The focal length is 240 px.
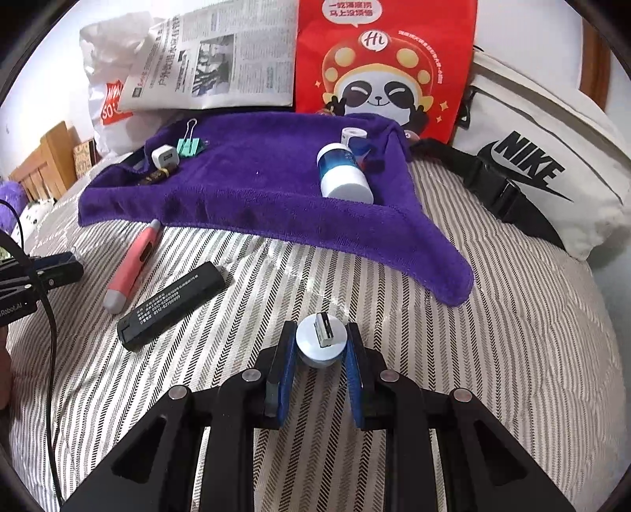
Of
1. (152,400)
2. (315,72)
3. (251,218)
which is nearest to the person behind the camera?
(152,400)

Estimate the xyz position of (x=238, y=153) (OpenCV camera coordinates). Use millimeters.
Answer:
(-100, -139, 260)

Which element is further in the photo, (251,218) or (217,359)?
(251,218)

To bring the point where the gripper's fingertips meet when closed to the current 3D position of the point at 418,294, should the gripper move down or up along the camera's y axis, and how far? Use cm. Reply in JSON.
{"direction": "up", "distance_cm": 1.9}

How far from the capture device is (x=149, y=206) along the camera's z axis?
0.16m

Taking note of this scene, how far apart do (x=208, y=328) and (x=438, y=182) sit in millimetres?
273

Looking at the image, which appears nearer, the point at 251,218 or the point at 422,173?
the point at 251,218

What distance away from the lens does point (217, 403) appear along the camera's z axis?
6.2 cm

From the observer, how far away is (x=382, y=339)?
0.13 meters

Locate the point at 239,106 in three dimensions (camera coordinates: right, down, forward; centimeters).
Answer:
(-11.5, -23.0, 27.7)

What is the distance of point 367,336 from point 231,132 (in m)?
0.32

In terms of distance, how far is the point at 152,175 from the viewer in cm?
21.5

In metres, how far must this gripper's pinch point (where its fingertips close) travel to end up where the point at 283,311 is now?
0.03

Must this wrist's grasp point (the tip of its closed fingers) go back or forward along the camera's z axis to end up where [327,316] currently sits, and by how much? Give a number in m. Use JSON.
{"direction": "back", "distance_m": 0.024}

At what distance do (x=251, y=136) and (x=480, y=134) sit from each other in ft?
1.02

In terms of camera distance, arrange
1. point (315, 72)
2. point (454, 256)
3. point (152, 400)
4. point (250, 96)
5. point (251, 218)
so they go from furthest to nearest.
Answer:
point (250, 96), point (315, 72), point (251, 218), point (454, 256), point (152, 400)

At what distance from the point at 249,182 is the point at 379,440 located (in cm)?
22.7

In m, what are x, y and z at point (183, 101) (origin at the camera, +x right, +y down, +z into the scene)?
(-0.199, -0.242, 0.250)

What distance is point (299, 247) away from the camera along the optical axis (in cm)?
16.8

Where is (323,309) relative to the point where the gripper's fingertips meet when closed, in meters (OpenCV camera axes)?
(0.001, -0.012, 0.009)

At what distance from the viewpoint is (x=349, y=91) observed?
0.836 feet

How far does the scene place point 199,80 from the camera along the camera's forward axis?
0.806ft

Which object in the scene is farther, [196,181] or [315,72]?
[315,72]

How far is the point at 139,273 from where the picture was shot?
0.482 ft

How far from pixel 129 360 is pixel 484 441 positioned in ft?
0.57

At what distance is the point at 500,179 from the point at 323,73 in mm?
254

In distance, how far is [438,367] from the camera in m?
0.12
